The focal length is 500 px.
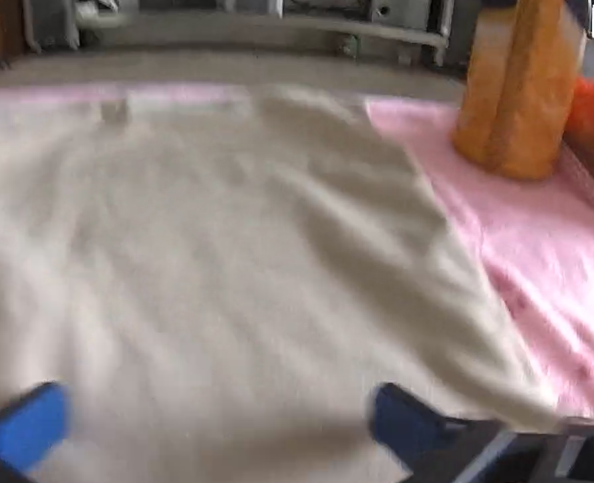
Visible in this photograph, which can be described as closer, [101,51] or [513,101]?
[513,101]

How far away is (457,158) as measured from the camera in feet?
1.214

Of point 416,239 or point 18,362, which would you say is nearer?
point 18,362

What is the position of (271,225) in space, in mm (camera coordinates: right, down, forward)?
(-13, -8, 251)

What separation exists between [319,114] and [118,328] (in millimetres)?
245

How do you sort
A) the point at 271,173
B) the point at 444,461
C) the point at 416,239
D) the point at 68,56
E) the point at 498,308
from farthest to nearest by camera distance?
the point at 68,56
the point at 271,173
the point at 416,239
the point at 498,308
the point at 444,461

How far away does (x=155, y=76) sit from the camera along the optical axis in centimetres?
174.6

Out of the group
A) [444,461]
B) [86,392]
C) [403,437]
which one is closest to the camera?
[444,461]

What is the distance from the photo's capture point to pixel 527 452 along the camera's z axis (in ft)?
0.262

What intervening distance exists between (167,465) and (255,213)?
15.1 centimetres

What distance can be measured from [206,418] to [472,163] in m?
0.298

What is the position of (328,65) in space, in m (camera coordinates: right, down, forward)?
(0.156, -0.766, 2.065)

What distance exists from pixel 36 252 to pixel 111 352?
0.074 meters

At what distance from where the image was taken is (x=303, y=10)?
2084mm

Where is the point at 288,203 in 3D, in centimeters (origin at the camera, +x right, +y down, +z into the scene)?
(-0.5, -2.1, 27.1)

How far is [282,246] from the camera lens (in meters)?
0.237

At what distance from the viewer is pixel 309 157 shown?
12.69 inches

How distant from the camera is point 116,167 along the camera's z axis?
28.7cm

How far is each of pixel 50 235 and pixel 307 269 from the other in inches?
4.91

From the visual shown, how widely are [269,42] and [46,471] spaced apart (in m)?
2.319

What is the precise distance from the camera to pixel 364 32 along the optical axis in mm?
2076

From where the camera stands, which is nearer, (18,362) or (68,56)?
(18,362)

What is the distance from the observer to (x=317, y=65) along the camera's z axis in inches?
80.83
